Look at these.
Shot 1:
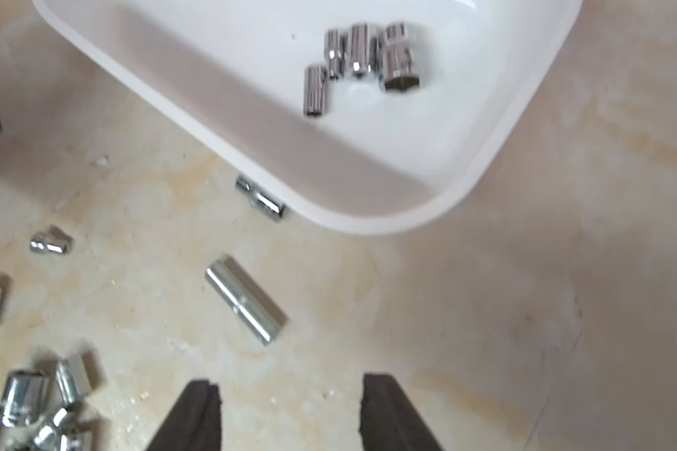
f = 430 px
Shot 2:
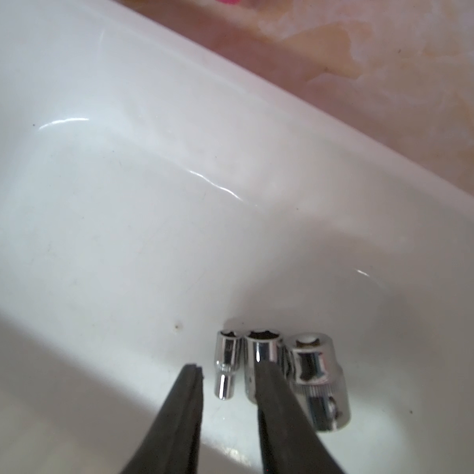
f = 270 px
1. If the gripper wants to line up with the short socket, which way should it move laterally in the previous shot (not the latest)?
left
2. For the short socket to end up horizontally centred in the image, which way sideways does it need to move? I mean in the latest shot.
left
